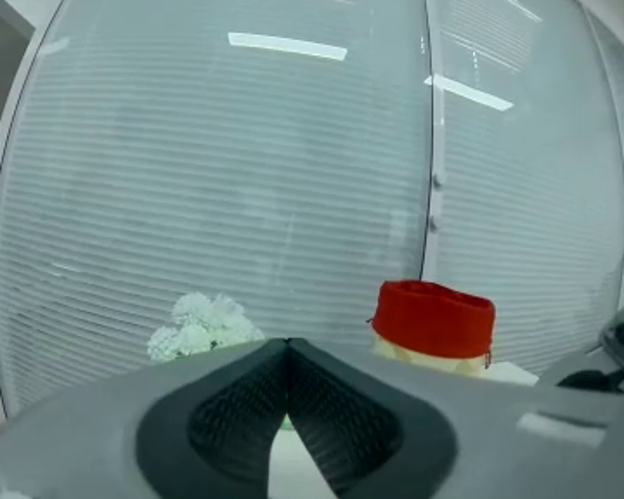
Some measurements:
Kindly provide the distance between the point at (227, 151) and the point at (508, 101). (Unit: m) Approx. 0.784 m.
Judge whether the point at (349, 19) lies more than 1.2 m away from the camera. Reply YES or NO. NO.
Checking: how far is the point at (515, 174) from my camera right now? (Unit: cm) Approx. 60.5 cm.
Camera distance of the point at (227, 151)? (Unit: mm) Approx. 491 mm.
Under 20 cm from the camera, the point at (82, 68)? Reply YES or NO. NO.
